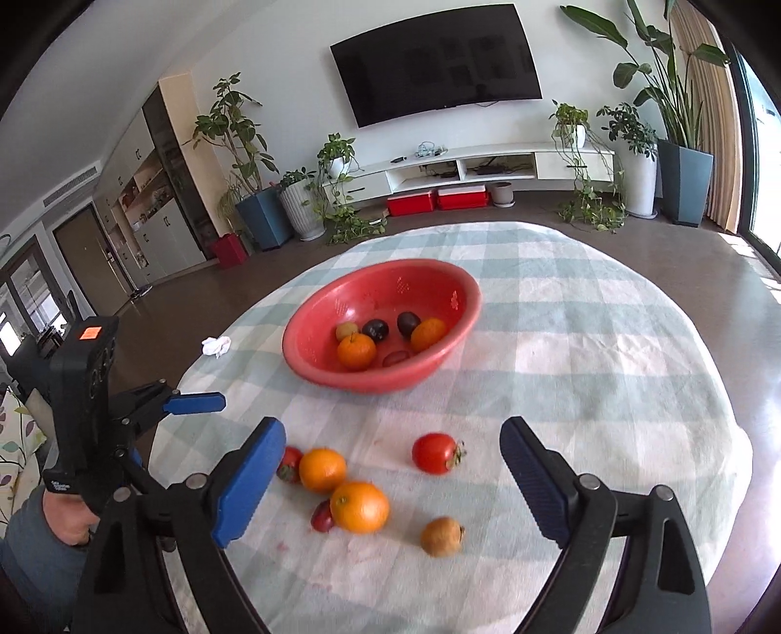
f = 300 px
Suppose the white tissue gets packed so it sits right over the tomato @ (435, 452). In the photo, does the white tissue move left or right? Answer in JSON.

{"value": "right"}

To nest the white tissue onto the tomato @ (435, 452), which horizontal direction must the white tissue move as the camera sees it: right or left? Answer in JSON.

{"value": "right"}

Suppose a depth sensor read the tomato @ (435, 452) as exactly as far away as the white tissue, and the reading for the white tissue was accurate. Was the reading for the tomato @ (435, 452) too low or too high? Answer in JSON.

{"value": "too high"}

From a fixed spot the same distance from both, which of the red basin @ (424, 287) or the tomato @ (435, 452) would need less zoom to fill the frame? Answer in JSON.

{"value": "the red basin"}

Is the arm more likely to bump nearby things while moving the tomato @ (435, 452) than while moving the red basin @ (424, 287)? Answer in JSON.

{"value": "no"}

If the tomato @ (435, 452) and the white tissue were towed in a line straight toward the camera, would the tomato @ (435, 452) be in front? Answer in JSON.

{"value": "yes"}

